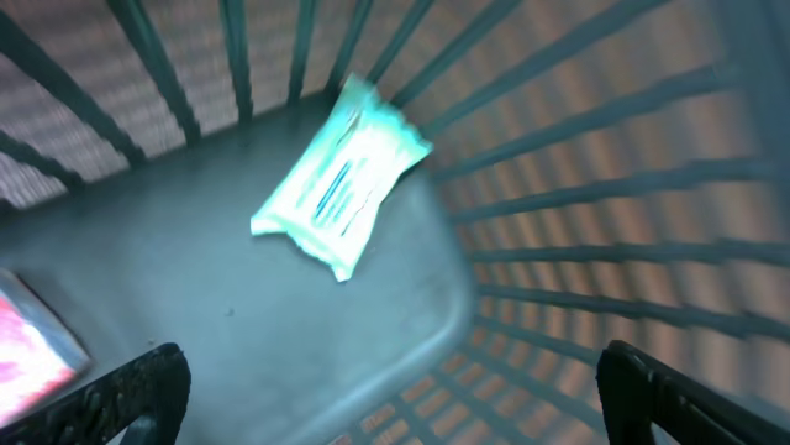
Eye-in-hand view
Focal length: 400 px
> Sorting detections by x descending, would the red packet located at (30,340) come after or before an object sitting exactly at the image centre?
after
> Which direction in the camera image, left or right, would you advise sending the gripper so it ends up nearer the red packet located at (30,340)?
left
